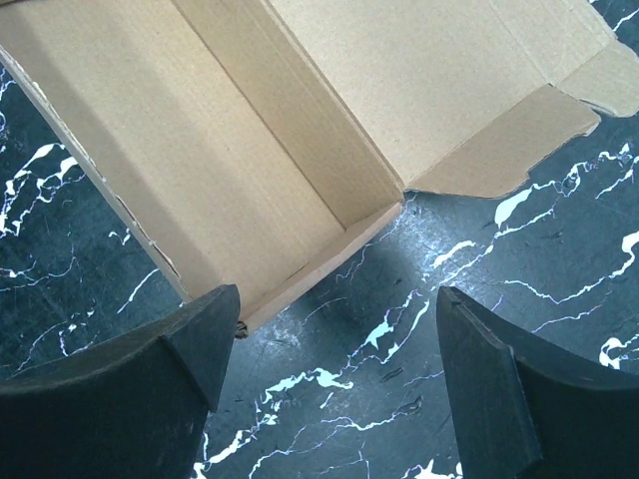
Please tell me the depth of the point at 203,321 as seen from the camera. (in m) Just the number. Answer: 0.118
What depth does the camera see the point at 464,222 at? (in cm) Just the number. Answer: 23.3
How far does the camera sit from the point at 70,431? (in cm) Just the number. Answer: 6.4
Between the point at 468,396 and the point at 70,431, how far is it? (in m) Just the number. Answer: 0.084
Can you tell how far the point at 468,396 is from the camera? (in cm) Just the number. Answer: 10.5
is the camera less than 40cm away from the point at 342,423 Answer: yep
